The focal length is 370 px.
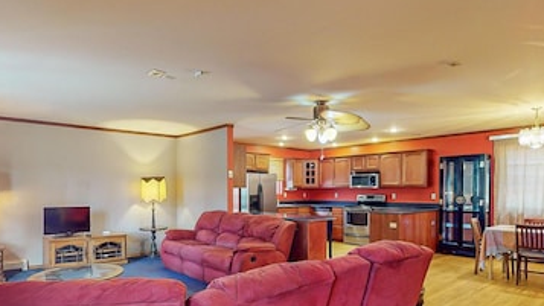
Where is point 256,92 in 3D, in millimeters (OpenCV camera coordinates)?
(-176, -651, 4151)

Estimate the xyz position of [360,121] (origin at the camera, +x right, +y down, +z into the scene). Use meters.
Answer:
(1.01, -0.34, 4.29)

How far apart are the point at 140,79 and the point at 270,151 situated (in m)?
5.73

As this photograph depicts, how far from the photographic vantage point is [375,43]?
2834 mm

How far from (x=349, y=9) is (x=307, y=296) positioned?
1.70m

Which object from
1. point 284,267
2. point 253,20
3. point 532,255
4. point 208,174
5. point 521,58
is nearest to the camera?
point 284,267

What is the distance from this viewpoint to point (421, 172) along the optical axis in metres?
7.45

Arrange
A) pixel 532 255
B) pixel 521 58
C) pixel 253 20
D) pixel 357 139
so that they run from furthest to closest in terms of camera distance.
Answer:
pixel 357 139, pixel 532 255, pixel 521 58, pixel 253 20

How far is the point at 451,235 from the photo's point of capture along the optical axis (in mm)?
7010

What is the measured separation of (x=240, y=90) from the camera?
4070 mm

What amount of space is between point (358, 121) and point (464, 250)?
422cm

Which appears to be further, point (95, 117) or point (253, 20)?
point (95, 117)

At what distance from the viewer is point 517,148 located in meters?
6.45

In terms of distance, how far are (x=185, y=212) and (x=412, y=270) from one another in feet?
16.9

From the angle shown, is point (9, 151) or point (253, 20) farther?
point (9, 151)

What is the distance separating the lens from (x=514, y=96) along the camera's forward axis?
4.40 meters

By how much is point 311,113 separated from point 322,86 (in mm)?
1391

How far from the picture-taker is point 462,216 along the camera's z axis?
6.90 m

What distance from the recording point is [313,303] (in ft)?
6.40

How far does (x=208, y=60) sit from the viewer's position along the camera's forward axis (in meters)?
3.14

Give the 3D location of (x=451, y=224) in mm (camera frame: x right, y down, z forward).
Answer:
(3459, 1411, 7024)

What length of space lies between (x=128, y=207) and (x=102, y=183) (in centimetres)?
65

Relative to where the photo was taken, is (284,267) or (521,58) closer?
(284,267)
